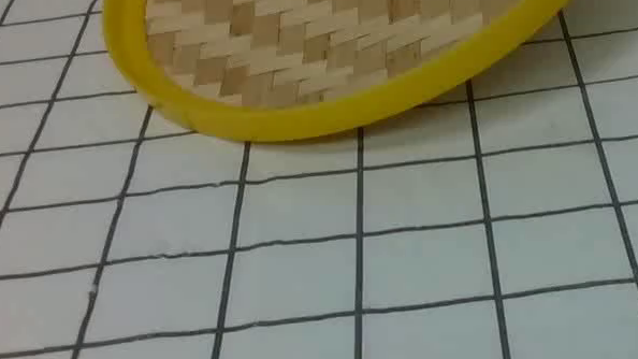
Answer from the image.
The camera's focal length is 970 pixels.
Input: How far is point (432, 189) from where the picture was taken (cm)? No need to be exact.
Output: 36
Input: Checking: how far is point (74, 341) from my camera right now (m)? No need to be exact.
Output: 0.33
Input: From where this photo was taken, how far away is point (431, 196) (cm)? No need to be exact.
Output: 36
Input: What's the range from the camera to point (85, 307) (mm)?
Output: 342
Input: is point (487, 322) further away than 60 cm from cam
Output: No.
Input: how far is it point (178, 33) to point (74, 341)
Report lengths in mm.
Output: 168
